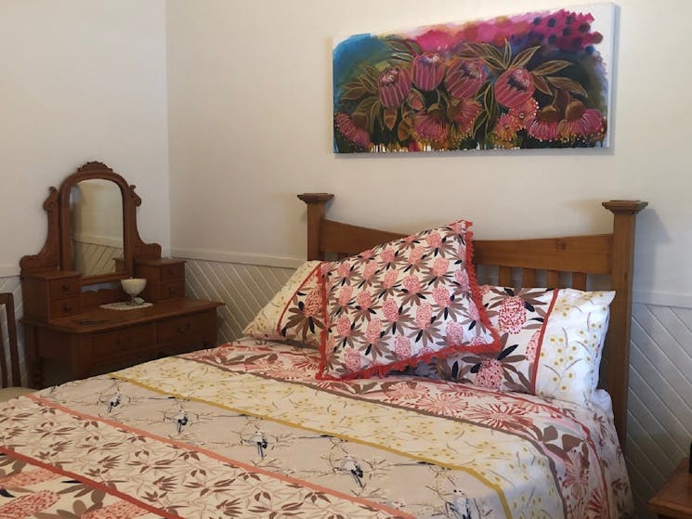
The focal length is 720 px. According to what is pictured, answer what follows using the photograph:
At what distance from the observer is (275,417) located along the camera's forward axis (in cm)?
210

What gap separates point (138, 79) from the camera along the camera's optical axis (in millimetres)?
3576

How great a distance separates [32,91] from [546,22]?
2.13m

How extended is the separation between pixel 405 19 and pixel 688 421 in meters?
1.82

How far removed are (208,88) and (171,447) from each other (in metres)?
2.17

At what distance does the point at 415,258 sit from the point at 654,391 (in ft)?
3.06

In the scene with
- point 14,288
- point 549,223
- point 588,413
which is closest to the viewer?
point 588,413

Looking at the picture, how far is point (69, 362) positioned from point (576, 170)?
2.14 metres

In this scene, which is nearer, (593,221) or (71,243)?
(593,221)

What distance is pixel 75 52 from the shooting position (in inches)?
128

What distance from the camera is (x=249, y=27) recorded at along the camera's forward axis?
11.1ft

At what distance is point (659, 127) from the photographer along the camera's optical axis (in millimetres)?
2398

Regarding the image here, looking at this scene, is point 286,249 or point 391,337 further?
point 286,249

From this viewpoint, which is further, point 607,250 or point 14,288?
point 14,288

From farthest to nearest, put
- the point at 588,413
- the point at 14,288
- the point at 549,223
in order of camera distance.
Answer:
the point at 14,288, the point at 549,223, the point at 588,413

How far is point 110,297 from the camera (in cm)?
344

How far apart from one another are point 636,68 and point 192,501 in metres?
1.95

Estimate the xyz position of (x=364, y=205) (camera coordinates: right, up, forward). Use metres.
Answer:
(0.08, 0.23, 3.10)

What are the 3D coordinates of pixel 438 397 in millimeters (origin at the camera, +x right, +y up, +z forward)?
(288, -429, 2244)

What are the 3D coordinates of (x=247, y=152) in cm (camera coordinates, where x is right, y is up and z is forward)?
(-47, 51, 347)

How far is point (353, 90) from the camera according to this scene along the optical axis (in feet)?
9.93

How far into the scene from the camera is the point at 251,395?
90.4 inches

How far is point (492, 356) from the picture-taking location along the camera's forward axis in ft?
7.79
